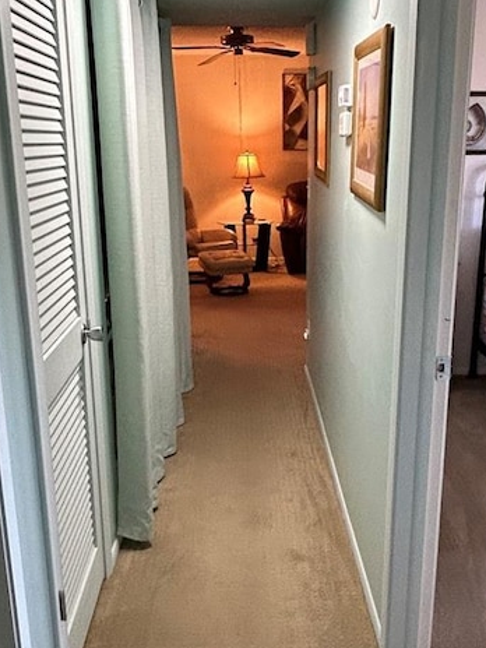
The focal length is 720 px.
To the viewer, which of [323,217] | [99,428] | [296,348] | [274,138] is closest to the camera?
[99,428]

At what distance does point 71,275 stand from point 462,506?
6.12ft

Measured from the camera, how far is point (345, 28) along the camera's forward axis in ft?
9.42

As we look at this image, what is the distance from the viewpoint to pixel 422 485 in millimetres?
1901

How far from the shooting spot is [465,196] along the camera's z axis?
173 inches

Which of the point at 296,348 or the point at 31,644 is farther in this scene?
the point at 296,348

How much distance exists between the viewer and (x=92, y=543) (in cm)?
234

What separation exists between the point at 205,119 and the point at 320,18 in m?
4.19

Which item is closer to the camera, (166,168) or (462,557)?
(462,557)

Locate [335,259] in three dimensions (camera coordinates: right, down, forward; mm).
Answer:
(418, -287, 3235)

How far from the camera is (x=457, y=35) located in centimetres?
165

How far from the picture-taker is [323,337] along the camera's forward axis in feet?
12.2

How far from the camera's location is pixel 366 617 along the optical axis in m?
2.26

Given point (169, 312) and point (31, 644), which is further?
point (169, 312)

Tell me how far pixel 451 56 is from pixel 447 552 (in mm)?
1773

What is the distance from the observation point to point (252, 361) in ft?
16.1

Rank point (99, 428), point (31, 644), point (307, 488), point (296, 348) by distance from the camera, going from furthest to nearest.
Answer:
1. point (296, 348)
2. point (307, 488)
3. point (99, 428)
4. point (31, 644)

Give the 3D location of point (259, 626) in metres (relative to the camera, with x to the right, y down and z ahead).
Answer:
(0.05, 0.96, 2.24)

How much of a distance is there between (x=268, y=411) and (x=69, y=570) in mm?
2112

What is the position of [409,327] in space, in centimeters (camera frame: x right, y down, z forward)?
(42, 1, 181)

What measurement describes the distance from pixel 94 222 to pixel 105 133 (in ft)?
0.96

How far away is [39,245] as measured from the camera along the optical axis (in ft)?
5.96

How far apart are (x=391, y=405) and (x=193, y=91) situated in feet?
21.4
